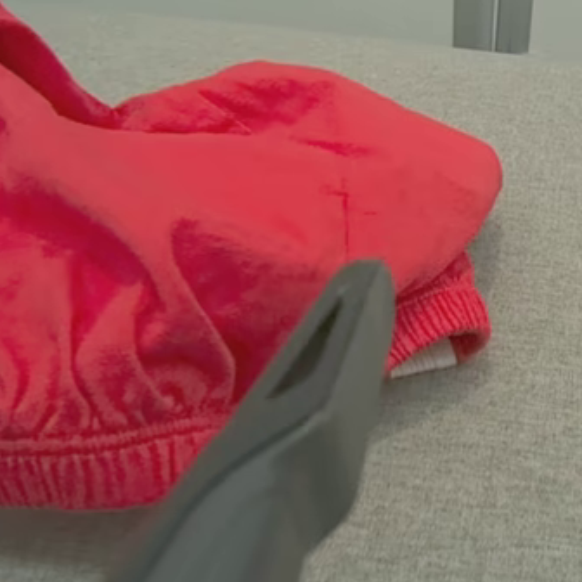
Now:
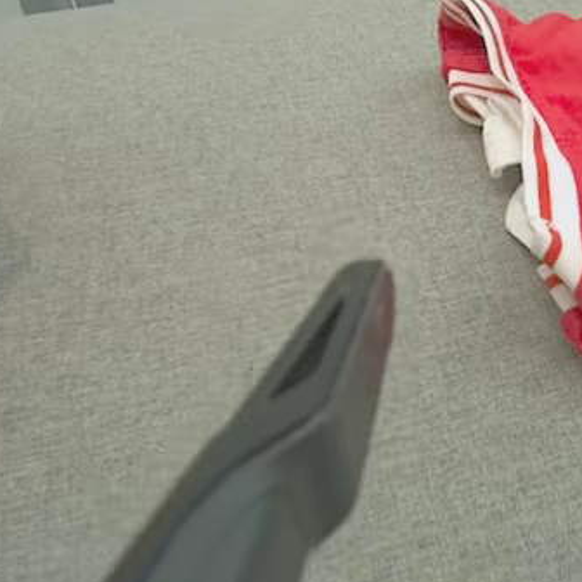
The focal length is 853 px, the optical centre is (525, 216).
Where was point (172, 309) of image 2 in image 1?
out of view
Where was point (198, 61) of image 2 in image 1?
out of view
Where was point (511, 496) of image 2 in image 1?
out of view
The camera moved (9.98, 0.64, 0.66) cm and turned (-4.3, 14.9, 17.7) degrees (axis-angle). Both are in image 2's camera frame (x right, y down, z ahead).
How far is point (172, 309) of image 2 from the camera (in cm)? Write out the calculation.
Match in image 1: out of view, so can't triangulate
Estimated depth ≈ 24.9 cm
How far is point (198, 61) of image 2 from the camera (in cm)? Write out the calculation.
Match in image 1: out of view, so can't triangulate
Estimated depth ≈ 36.8 cm
